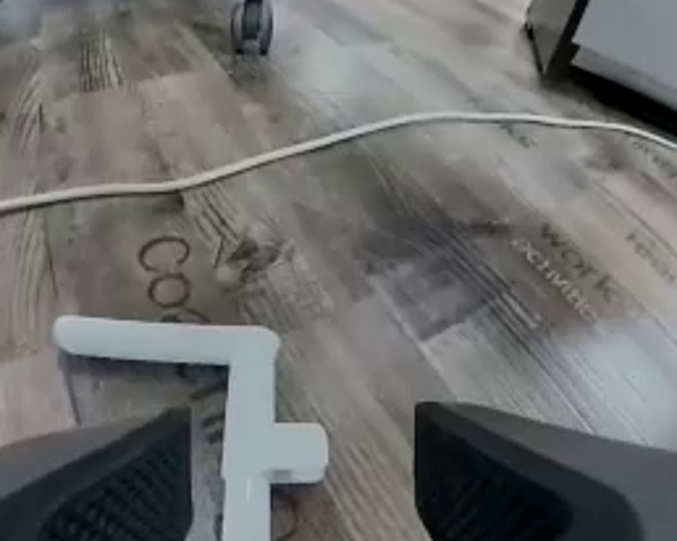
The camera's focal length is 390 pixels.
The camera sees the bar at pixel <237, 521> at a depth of 6 in.
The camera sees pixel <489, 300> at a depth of 11 in.
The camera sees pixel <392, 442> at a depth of 8 in.
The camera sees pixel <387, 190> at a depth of 13 in.
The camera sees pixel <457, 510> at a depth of 3 in.
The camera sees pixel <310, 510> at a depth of 7 in.
